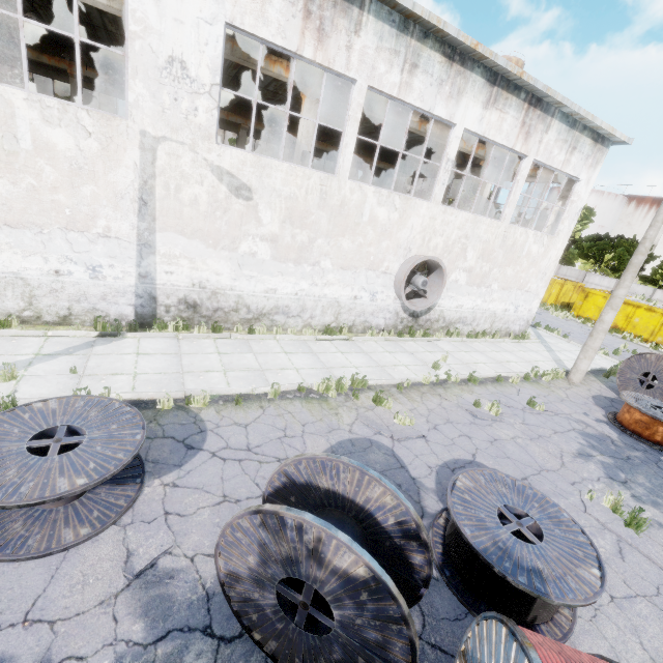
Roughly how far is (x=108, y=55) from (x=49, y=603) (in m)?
27.1

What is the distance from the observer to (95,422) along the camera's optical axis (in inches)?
193

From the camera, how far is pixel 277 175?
9.78m

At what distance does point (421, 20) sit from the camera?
9469 millimetres

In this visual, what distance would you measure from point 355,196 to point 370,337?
202 inches

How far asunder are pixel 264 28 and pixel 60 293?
856cm

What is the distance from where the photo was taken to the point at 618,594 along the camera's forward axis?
199 inches

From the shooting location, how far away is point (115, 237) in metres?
8.73

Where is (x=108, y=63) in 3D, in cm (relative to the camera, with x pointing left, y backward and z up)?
(1365, -2027, 1637)

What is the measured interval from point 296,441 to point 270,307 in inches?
227

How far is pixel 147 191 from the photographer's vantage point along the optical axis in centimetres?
862

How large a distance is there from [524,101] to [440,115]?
12.8 ft

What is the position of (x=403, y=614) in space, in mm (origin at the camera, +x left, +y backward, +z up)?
(-562, -2590, -2214)

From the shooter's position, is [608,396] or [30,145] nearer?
[30,145]

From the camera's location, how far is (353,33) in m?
9.14

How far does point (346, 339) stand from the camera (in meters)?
12.5

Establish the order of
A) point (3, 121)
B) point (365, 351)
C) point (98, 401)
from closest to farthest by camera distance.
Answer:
point (98, 401)
point (3, 121)
point (365, 351)

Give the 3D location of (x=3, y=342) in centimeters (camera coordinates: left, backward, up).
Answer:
(769, -777, -26)

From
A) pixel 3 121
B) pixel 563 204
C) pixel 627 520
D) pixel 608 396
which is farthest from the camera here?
pixel 563 204

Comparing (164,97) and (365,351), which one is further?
(365,351)

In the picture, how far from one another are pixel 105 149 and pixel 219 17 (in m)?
4.14

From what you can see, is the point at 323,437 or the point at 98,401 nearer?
the point at 98,401

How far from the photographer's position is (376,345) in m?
12.6
